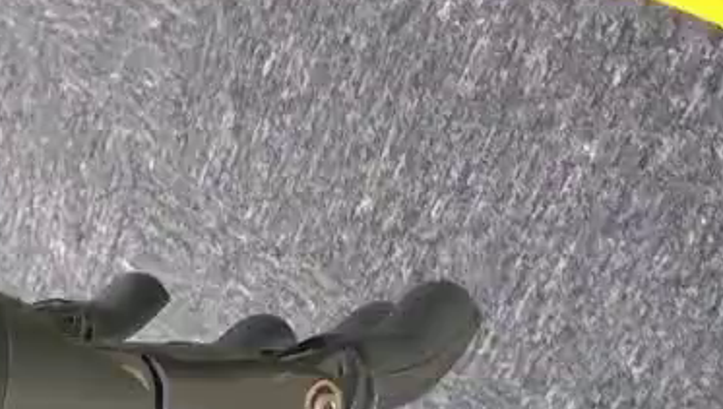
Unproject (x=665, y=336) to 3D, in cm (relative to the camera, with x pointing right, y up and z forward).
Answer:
(21.4, -9.4, 63.3)

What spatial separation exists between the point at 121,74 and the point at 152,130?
0.074 m

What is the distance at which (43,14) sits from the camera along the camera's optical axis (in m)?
0.934

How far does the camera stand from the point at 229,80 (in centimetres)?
80.5

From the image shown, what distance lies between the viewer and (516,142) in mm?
667

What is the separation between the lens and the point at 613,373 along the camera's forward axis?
65.7cm

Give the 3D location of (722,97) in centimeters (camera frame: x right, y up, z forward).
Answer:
(23.6, 7.1, 59.0)

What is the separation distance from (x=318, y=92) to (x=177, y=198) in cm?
21.5

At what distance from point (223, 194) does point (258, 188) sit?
0.046 meters

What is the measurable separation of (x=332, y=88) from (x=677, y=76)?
280 millimetres

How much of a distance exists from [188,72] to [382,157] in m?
0.235

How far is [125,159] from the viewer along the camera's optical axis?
899 mm

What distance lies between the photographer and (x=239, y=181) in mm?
819

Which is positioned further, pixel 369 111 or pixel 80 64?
pixel 80 64

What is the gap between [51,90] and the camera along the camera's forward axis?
0.947 meters

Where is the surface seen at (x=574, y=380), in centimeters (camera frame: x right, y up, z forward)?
(16.1, -13.6, 67.3)

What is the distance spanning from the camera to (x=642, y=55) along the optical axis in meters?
0.610

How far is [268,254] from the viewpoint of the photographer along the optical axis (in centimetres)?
81.5

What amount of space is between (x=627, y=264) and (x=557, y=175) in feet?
0.267
